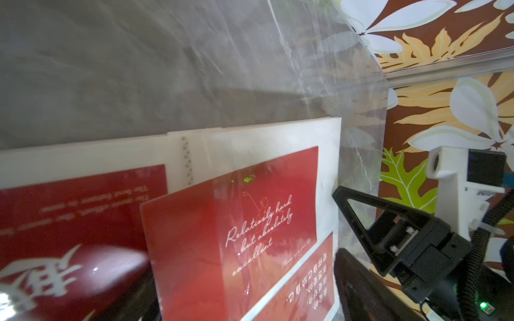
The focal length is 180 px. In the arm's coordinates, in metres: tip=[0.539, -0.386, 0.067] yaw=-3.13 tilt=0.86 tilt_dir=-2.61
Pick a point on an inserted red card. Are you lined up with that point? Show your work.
Inserted red card: at (231, 231)
Going straight down, the gripper lands at: (233, 246)
Gap right in the image: about -0.002 m
Gap up in the image: about 0.009 m
Image right, in the arm's axes = (cos(yaw), sin(yaw)) = (cos(-3.13), sin(-3.13)) = (-1.000, -0.012)
Image up, in the arm's axes = (-sin(yaw), cos(yaw)) = (0.012, -1.000)
Move = gap right * image right + gap up * image up = -0.002 * (-1.000, -0.012) + 0.009 * (0.012, -1.000) = (0.002, -0.009) m
Target = tip + move = (0.539, -0.386) + (0.002, -0.009) = (0.541, -0.395) m
Distance to move = sqrt(0.002^2 + (-0.009)^2) = 0.009 m
Lined up (within 0.02 m)? 0.009 < 0.02, so yes
